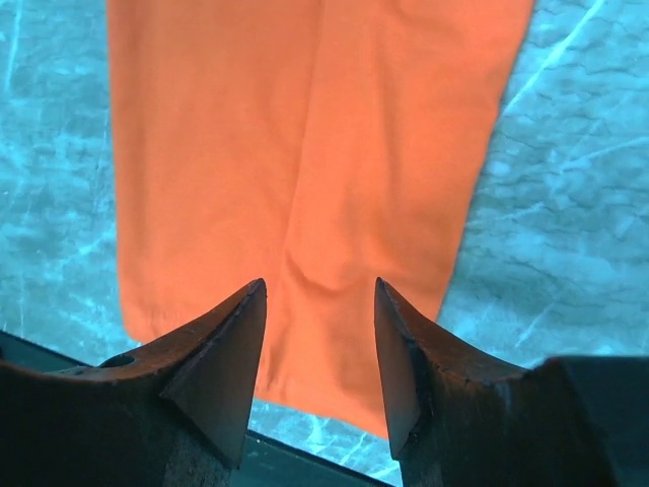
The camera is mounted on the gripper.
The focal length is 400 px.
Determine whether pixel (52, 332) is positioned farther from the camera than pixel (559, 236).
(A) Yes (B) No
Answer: A
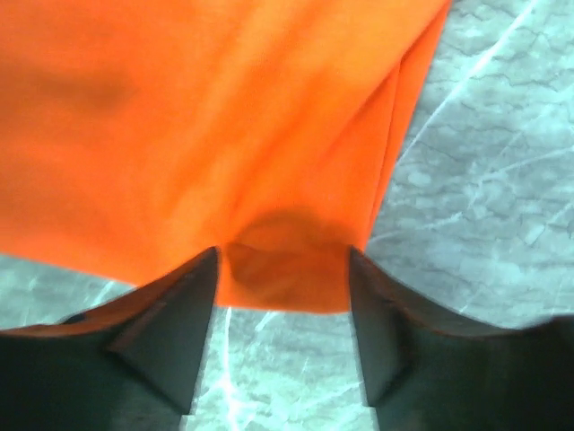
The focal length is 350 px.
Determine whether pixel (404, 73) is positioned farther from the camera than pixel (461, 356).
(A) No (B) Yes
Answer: B
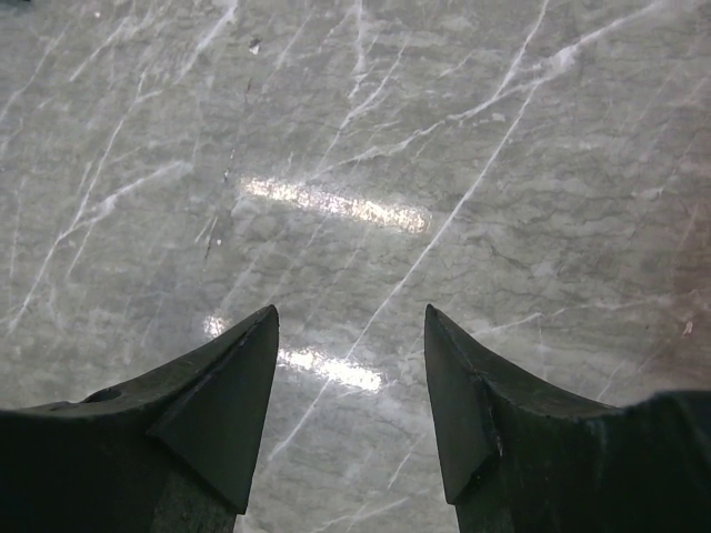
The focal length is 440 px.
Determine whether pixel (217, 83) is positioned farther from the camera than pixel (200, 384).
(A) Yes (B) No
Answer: A
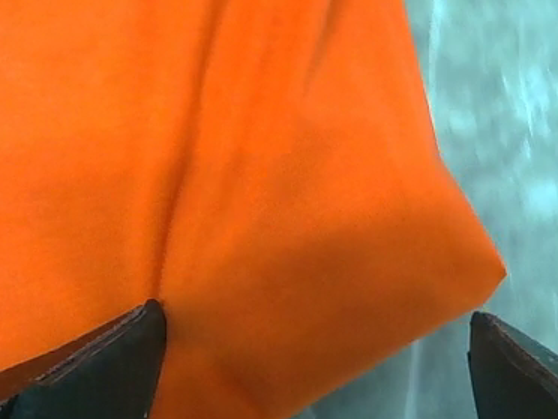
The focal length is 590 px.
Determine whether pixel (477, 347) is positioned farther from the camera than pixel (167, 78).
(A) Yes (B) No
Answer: B
